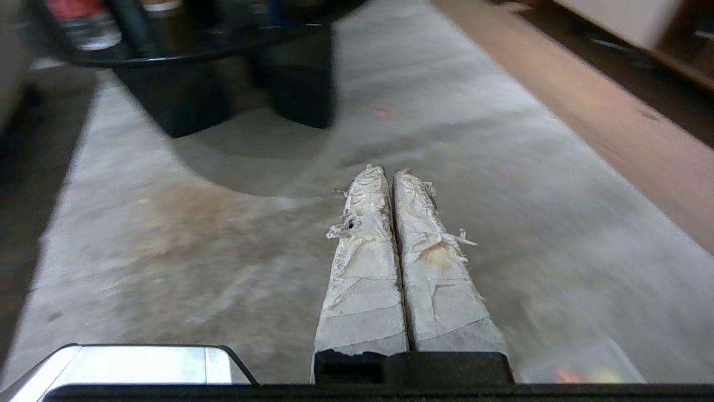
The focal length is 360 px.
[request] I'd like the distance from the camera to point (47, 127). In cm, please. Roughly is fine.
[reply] The depth is 126 cm.
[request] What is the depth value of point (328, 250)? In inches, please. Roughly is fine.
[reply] Estimated at 33 in.
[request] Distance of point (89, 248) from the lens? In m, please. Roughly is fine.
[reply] The camera is 0.89 m from point (89, 248).
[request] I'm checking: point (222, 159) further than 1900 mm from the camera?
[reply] No
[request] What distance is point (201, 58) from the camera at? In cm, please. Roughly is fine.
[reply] The depth is 66 cm.
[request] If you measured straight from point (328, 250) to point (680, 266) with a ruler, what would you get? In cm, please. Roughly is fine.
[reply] Straight line: 78 cm.
